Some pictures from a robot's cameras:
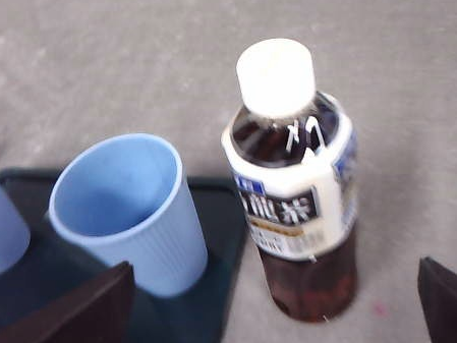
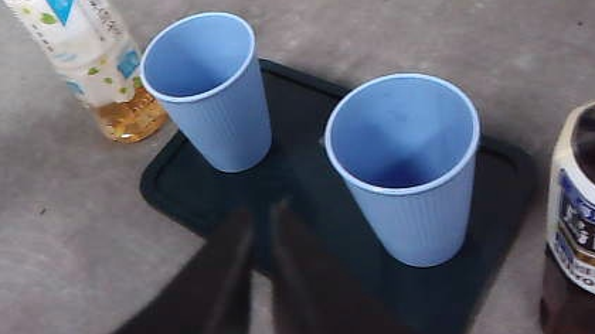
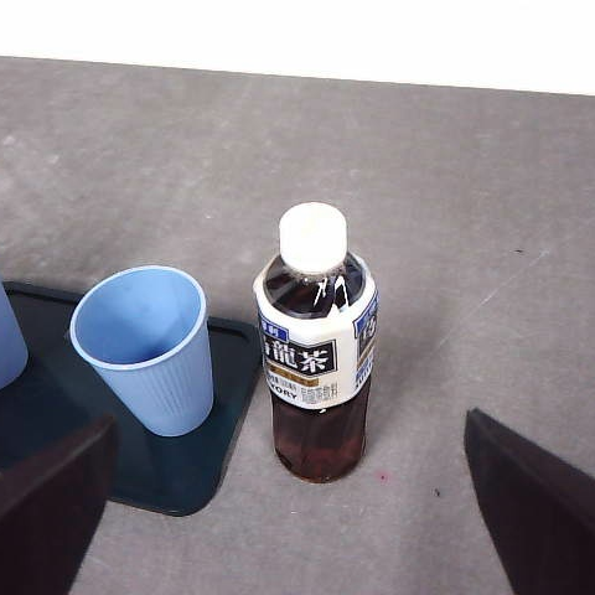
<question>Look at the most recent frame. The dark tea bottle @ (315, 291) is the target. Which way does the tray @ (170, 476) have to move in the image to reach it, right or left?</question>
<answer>Right.</answer>
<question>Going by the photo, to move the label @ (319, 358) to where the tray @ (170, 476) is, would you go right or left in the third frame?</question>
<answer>Left.</answer>
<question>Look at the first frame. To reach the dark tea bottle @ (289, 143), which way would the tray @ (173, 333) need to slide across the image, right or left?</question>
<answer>Right.</answer>
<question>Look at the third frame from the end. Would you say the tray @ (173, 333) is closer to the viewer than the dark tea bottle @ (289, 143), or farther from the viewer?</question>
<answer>Farther.</answer>
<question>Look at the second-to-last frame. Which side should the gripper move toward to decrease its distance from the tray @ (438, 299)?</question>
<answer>Right.</answer>
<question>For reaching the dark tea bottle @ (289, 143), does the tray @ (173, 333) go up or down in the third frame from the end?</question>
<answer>Up.</answer>
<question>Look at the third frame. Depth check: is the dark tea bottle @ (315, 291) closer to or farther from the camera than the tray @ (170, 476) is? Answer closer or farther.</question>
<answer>Closer.</answer>
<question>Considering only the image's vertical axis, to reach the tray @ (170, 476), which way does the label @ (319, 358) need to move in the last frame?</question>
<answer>Down.</answer>
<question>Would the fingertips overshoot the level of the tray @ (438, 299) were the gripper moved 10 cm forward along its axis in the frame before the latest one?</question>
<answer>No.</answer>
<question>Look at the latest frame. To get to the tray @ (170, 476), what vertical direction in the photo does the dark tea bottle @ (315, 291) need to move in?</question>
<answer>Down.</answer>
